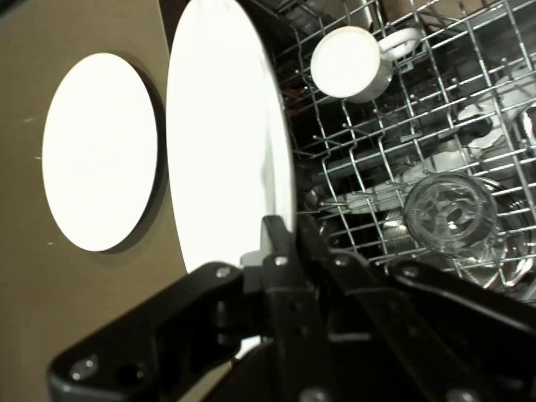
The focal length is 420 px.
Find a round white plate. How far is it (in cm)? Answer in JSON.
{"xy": [100, 135], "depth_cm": 43.5}
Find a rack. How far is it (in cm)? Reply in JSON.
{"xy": [490, 70], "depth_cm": 52.7}
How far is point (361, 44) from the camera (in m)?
0.491
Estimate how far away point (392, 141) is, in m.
0.572
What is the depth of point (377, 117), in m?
0.579
